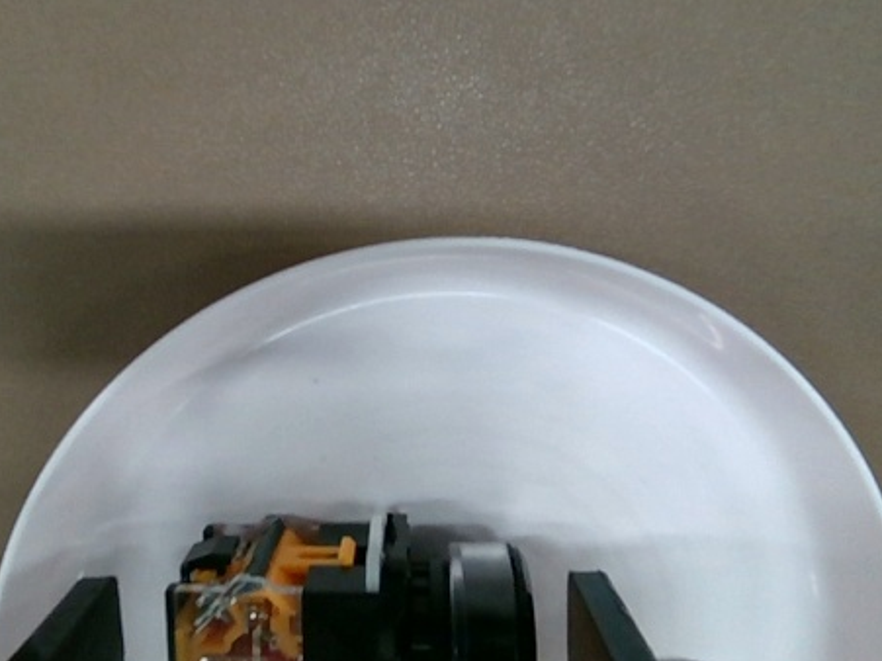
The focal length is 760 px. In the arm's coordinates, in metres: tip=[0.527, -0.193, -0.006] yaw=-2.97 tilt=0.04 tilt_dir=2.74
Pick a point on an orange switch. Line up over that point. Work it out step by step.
Orange switch: pixel (352, 642)
Spot straight below the gripper: (343, 587)
Error right in the image ≈ 0.003 m
Error up in the image ≈ 0.005 m (measured parallel to the ground, though from here the point appears below the landing spot)
Image right, in the arm's axes = (cos(yaw), sin(yaw)) = (cos(-2.97), sin(-2.97)) = (-0.985, -0.171)
Image up, in the arm's axes = (-sin(yaw), cos(yaw)) = (0.171, -0.985)
Move = error right × image right + error up × image up = 0.003 × (-0.985, -0.171) + 0.005 × (0.171, -0.985) = (-0.002, -0.005) m
Goal = tip + move = (0.527, -0.193) + (-0.002, -0.005) = (0.525, -0.198) m
Length of the move = √((-0.002)² + (-0.005)²) = 0.005 m
Lined up before moving (within 0.02 m)? 0.005 < 0.02, so yes
